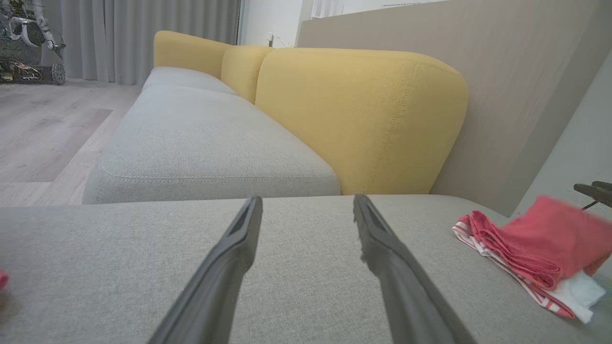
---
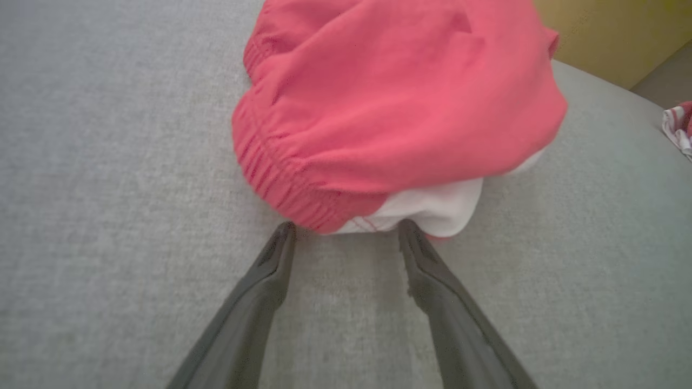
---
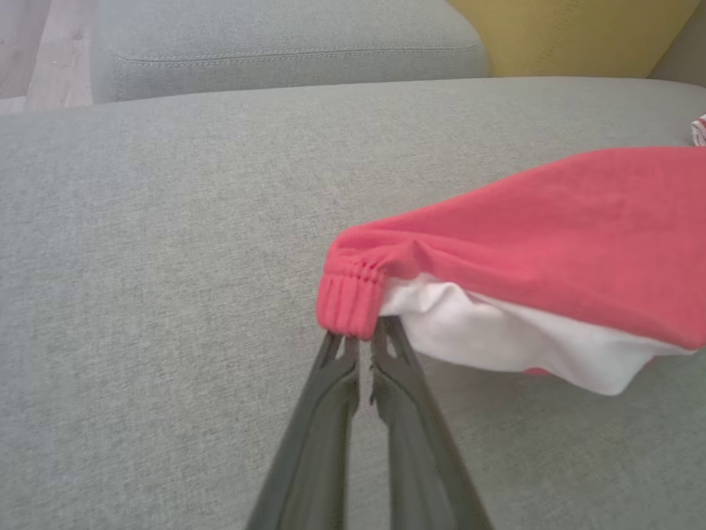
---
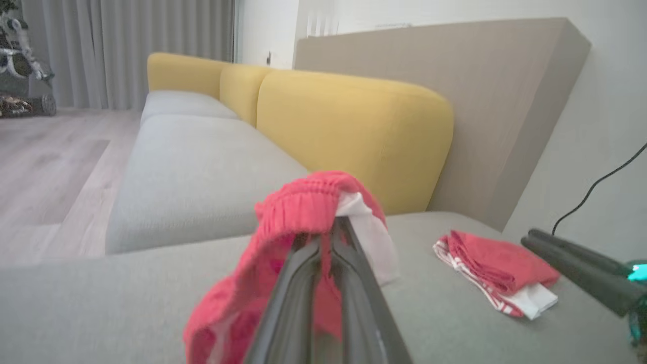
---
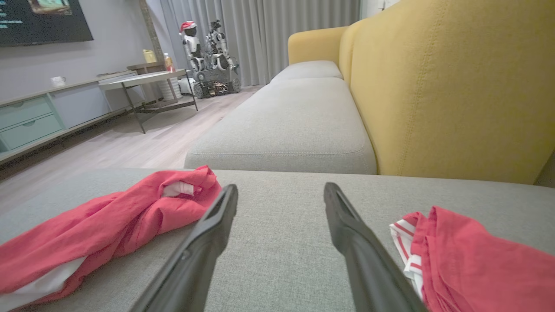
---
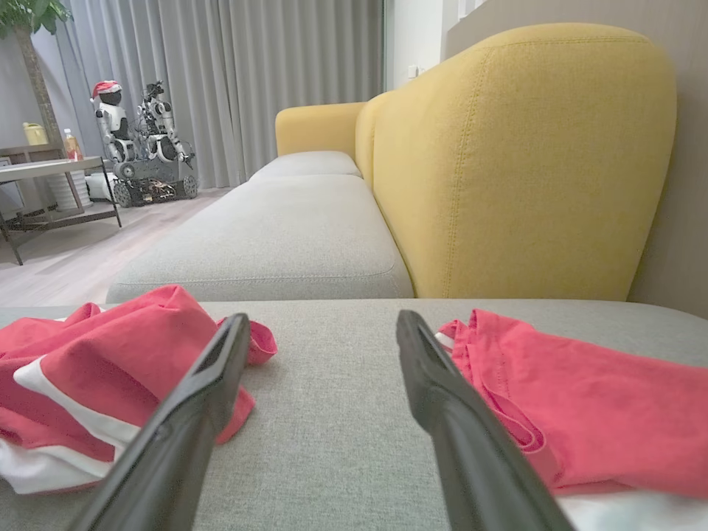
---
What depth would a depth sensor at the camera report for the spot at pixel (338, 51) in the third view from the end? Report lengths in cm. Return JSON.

{"answer_cm": 131.6}

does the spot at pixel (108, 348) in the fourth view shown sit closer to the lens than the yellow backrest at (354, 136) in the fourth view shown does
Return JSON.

{"answer": true}

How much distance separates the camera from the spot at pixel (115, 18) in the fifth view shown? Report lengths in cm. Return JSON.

{"answer_cm": 255.5}

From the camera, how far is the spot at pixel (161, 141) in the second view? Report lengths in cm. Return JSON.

{"answer_cm": 11.1}

